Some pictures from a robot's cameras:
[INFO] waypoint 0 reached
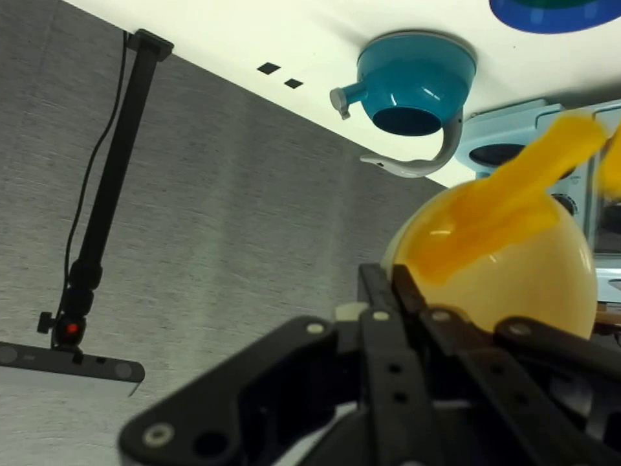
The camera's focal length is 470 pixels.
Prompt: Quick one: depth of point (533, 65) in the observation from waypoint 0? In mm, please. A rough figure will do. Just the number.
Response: 491

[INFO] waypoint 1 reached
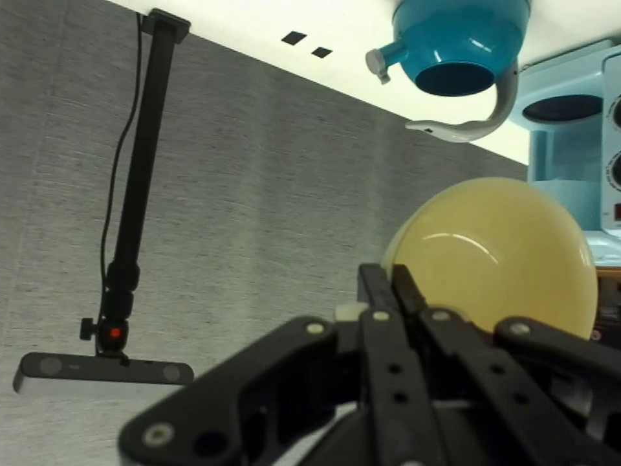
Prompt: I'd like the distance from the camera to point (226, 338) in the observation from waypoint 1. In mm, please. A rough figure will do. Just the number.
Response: 933

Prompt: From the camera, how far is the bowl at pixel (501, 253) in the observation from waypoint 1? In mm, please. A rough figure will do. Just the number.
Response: 188

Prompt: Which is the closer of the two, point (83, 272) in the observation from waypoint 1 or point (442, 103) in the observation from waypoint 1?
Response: point (442, 103) in the observation from waypoint 1

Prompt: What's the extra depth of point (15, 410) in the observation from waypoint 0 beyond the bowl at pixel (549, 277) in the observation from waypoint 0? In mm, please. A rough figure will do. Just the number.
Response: 581

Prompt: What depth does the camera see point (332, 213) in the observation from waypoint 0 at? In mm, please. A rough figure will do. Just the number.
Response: 1192

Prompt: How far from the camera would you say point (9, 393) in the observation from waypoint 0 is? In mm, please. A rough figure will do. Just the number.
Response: 755

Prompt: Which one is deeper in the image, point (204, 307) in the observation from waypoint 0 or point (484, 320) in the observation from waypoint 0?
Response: point (204, 307) in the observation from waypoint 0

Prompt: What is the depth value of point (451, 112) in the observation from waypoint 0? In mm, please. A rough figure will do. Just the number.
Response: 499

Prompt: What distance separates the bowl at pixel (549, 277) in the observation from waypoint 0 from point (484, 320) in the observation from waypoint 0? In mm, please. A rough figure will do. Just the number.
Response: 28

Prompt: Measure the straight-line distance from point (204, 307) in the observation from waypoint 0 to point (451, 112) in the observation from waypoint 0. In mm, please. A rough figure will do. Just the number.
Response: 667

